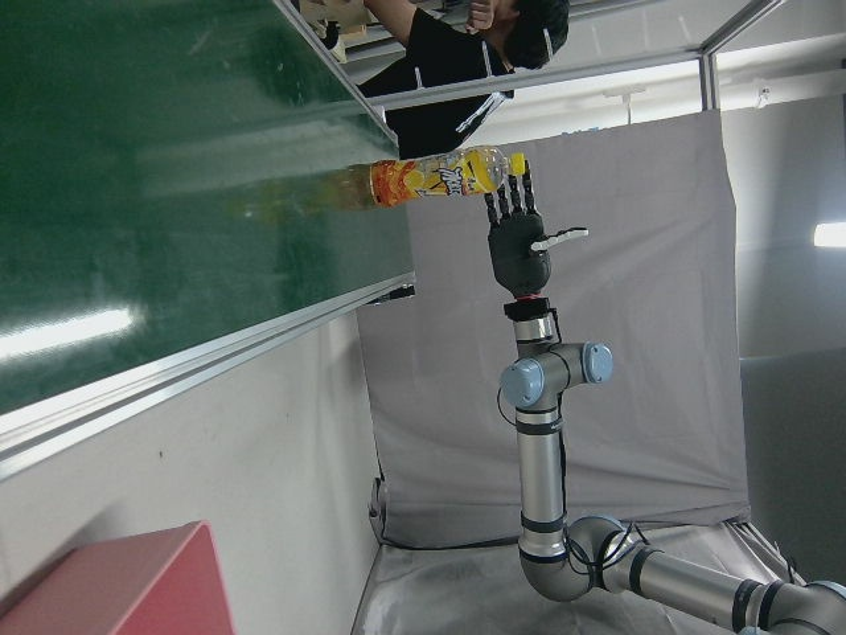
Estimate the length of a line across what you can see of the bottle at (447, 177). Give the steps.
Physical size ≈ 6.0 cm
Endpoints: (444, 153), (450, 195)
Size in pixels = √((450 - 444)² + (195 - 153)²) = 42 px
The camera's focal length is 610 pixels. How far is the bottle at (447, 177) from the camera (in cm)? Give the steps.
Depth = focal length · physical size / size in pixels = 610 · 6.0 / 42 = 87.1 cm
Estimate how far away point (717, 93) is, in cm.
142.2
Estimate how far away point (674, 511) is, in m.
1.536
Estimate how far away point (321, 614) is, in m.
1.017
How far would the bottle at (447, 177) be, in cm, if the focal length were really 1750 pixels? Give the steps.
Depth = focal length · physical size / size in pixels = 1750 · 6.0 / 42 = 250.0 cm
